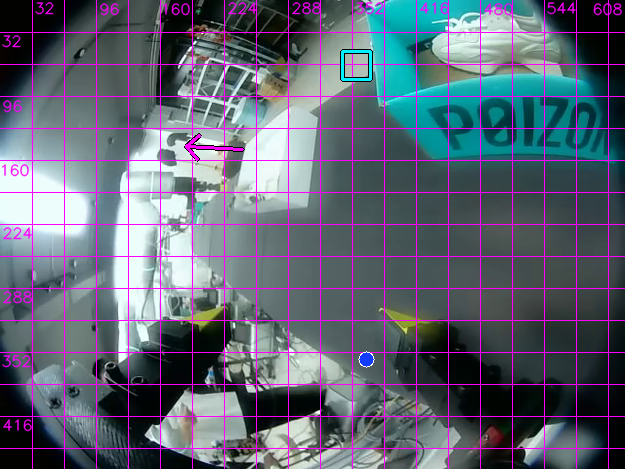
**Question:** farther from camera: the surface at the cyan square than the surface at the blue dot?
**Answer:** yes

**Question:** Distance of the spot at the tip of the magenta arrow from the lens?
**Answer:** around 12.6 ft

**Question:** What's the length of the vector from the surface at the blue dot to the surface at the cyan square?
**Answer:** around 7.4 ft

